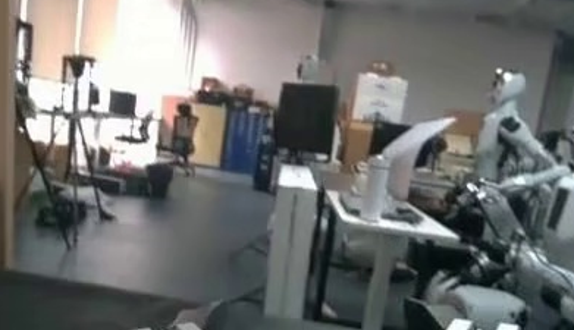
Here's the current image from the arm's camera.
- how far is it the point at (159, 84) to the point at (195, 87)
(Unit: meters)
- roughly 0.45 metres
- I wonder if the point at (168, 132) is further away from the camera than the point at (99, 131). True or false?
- true
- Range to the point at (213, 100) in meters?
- roughly 6.19 metres
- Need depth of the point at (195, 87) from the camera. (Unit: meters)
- roughly 6.16 metres
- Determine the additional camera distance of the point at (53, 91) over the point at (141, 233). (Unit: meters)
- roughly 1.07 metres
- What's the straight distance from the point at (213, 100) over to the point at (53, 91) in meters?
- roughly 1.95 metres
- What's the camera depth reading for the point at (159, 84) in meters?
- roughly 6.08 metres
